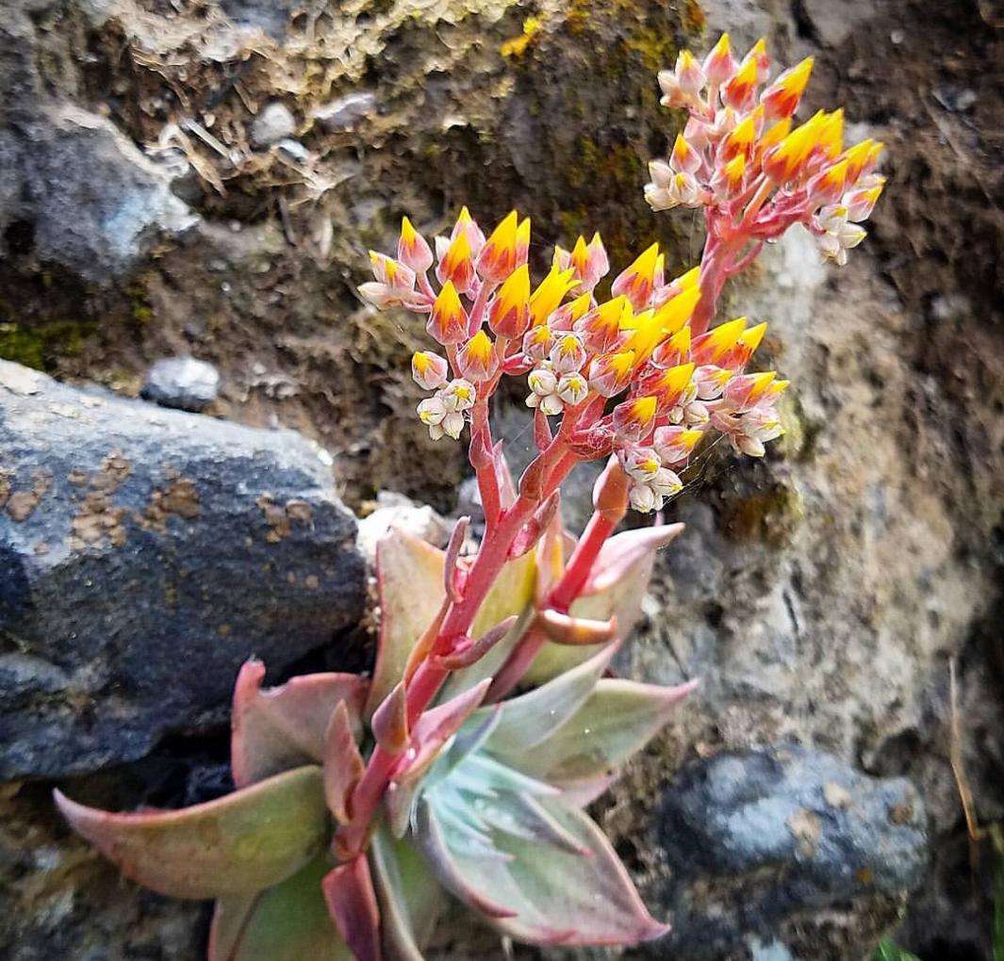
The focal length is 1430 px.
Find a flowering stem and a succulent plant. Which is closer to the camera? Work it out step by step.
Flowering stem: at (441, 646), depth ≈ 26.7 cm
Succulent plant: at (437, 791), depth ≈ 29.7 cm
Compare the depths: 26.7 < 29.7
Closer: flowering stem
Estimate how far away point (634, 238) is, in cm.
33.5
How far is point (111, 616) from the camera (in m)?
0.280
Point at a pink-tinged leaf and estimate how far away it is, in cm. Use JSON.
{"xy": [215, 838], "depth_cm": 27.8}
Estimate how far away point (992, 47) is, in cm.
37.8
